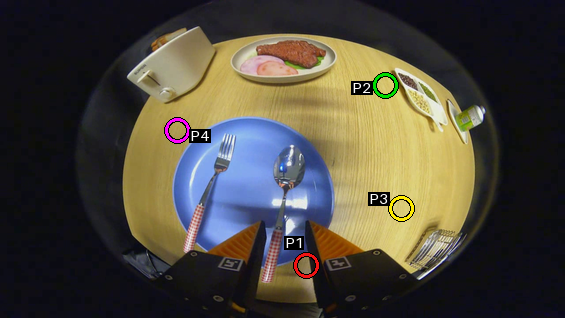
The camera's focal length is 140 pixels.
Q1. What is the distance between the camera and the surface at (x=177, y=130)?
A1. 20.9 cm.

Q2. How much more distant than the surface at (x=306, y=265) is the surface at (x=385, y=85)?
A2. 2.7 cm.

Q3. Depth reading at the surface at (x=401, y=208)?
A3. 16.2 cm.

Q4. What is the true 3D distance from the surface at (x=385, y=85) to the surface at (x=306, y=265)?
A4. 39.0 cm.

